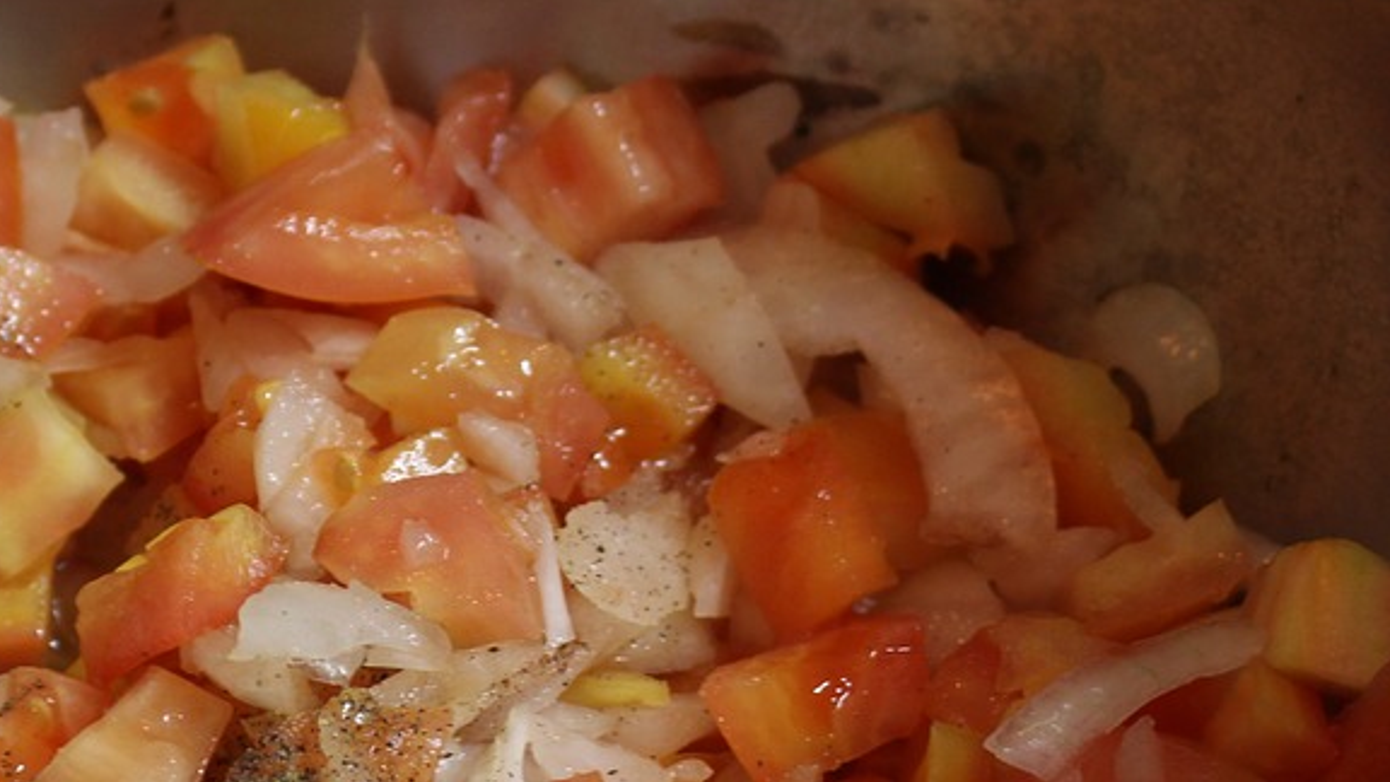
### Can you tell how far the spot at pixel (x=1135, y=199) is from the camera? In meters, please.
0.338

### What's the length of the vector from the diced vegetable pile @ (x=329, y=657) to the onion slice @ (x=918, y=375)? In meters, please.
0.053

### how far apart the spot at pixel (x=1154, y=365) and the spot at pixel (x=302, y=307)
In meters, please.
0.069

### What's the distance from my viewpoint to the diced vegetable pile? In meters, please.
0.320

